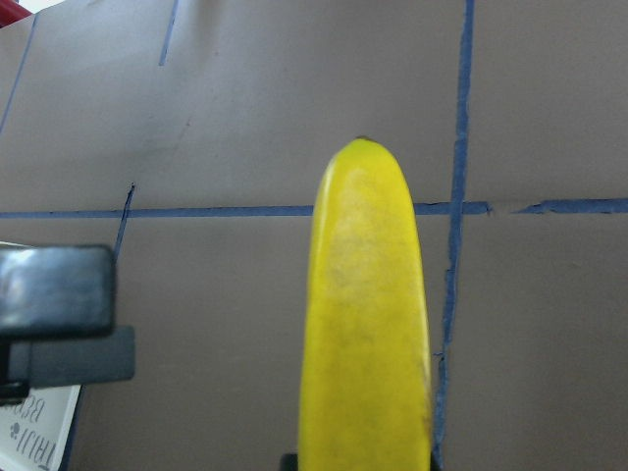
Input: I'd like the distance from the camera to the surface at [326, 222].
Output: 14.3 centimeters.
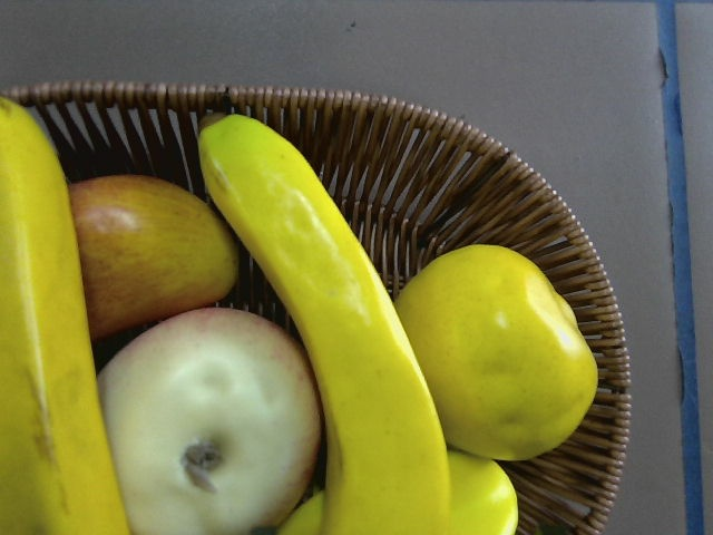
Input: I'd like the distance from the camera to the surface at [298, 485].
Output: 15.8 centimeters.
